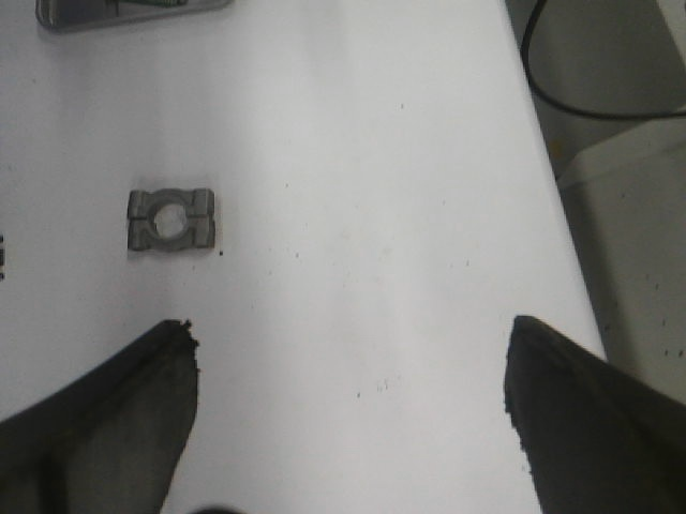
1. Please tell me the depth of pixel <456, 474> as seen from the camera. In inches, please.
Estimated at 11.4 inches.
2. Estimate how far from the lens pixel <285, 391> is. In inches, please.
Approximately 12.1 inches.
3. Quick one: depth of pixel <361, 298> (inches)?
Estimated at 12.5 inches.
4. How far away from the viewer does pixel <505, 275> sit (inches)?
12.3 inches from the camera.
